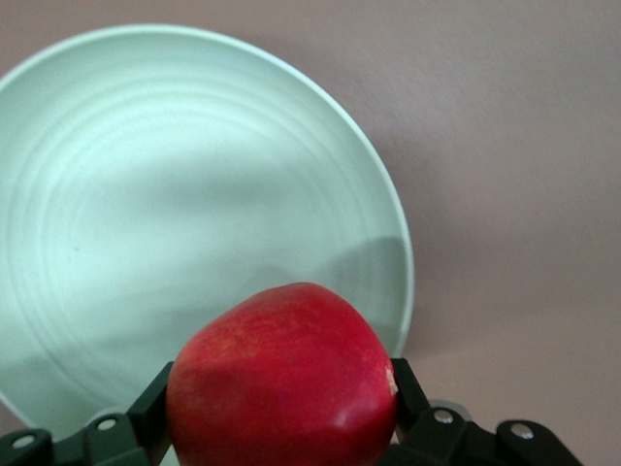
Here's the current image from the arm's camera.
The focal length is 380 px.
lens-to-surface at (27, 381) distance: 20.4 cm
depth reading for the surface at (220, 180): 19.2 cm
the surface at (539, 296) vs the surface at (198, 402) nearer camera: The surface at (198, 402)
